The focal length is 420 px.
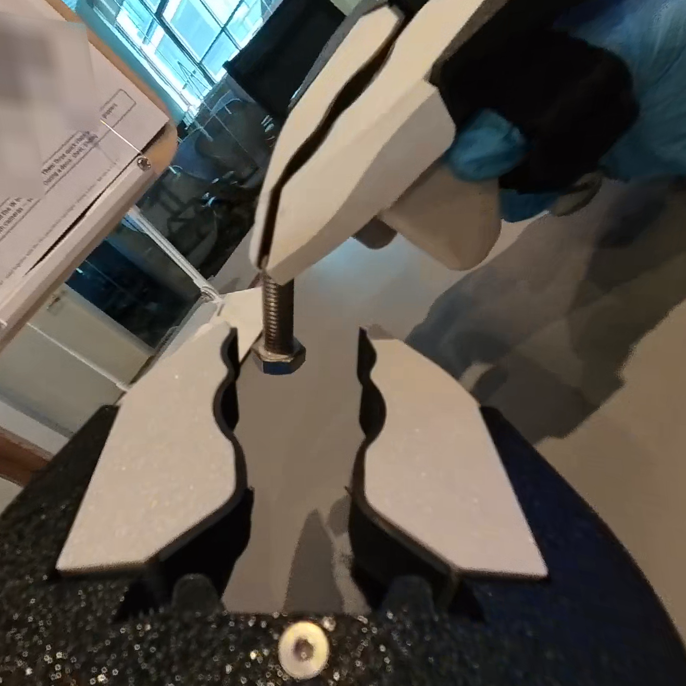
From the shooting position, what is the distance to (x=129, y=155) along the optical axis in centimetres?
38.1

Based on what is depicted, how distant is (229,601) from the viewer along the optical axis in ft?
0.616

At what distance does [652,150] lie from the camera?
5.81 inches

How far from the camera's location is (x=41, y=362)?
10.176ft

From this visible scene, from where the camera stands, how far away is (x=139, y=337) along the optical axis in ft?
12.016

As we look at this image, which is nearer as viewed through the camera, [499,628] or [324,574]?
[499,628]

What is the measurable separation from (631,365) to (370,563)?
121 mm

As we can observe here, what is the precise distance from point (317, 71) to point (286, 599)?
0.657 ft

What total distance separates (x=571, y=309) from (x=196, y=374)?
5.95 inches

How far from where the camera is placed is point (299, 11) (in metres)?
1.510

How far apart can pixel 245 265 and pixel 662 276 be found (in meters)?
0.456

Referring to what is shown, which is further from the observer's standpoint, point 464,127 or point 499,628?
point 464,127

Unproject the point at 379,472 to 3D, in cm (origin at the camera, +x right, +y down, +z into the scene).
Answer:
(0.6, 2.4, 7.8)

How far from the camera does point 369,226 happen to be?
0.157m

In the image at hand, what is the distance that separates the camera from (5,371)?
2.933 meters

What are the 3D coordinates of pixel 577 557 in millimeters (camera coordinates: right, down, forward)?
(35, 33, 67)

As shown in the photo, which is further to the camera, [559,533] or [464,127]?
[464,127]
